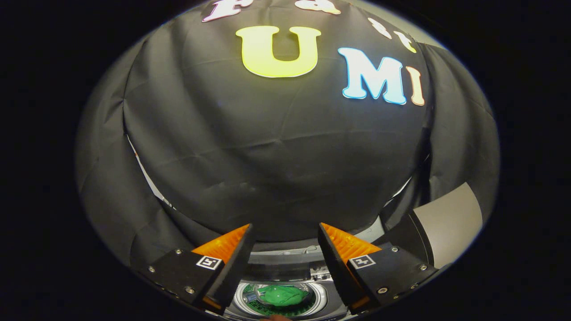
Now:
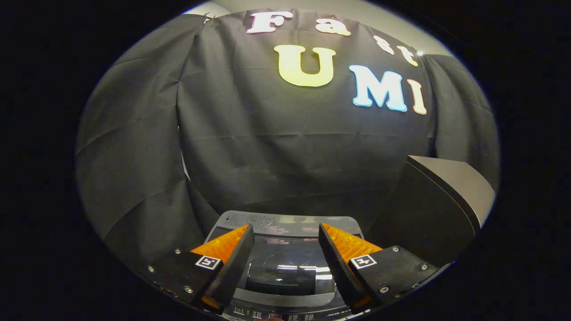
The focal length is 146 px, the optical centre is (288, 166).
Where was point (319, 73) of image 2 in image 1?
[298, 58]
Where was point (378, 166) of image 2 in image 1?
[370, 165]
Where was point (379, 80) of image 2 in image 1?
[376, 67]
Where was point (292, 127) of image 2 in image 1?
[266, 133]
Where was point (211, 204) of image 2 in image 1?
[198, 222]
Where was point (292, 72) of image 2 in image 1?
[261, 60]
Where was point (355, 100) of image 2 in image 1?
[345, 92]
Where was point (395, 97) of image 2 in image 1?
[394, 87]
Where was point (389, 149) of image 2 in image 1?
[382, 146]
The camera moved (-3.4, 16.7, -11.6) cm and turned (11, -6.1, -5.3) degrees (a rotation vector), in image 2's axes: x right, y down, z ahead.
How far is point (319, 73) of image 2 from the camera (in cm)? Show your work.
In image 1: (298, 58)
Lens distortion: too large to triangulate
Depth by eye ≈ 57.1 cm
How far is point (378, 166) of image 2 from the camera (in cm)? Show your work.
In image 1: (370, 165)
Lens distortion: too large to triangulate
Depth by eye ≈ 74.0 cm
